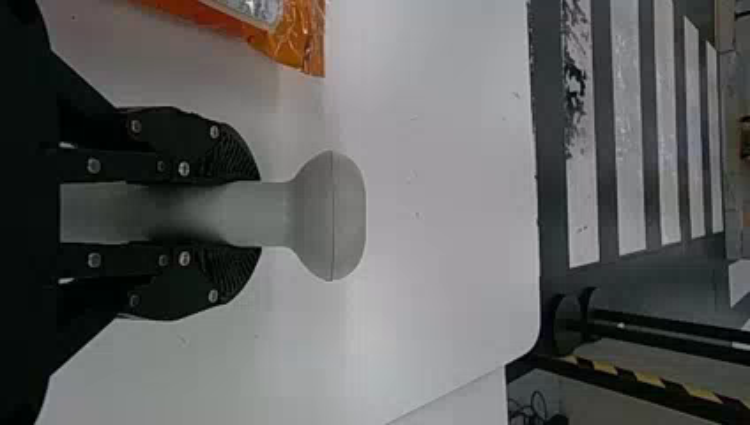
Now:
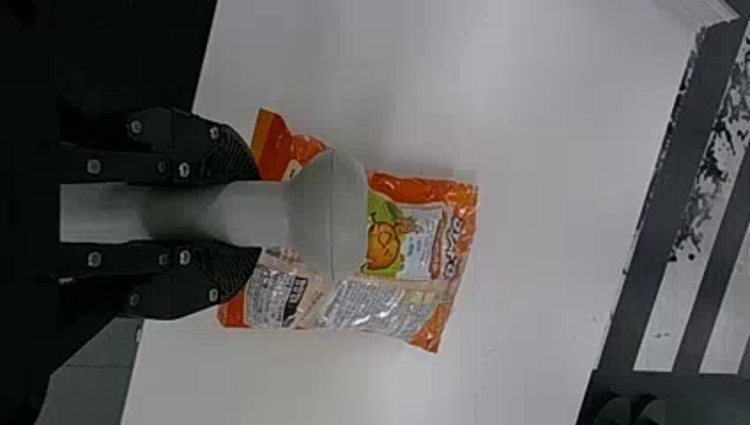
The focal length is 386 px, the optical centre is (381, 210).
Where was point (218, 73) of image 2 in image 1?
out of view
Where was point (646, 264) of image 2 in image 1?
[549, 165]
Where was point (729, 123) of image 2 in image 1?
[572, 26]
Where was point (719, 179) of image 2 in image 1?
[581, 78]
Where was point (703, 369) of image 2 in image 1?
[621, 252]
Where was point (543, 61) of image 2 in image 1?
out of view
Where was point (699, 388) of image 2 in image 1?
[625, 269]
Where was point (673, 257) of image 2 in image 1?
[568, 154]
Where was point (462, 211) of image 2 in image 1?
out of view
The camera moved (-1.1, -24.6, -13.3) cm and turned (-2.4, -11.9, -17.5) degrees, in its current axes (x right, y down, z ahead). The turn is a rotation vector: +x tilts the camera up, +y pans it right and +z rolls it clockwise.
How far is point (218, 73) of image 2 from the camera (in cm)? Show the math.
Same point in image 1: out of view, so can't triangulate
Depth ≈ 28.7 cm
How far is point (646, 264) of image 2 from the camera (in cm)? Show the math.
Same point in image 1: (549, 165)
Lens distortion: small
With the camera's turn undone = (549, 165) rotated by (2.4, 11.9, 17.5) degrees = (665, 215)
Parallax in y = 215 − 264 = -49 px
Pixels from centre = 215 − 210 = 5 px
Depth = (focal length × move down − pixels from centre × move ahead) / parallax = (386 × (-24.6) − 5 × (-13.3)) / (-49) = (-9495.6 − (-66.5)) / (-49) = -9429.1 / (-49) = 192.4 cm
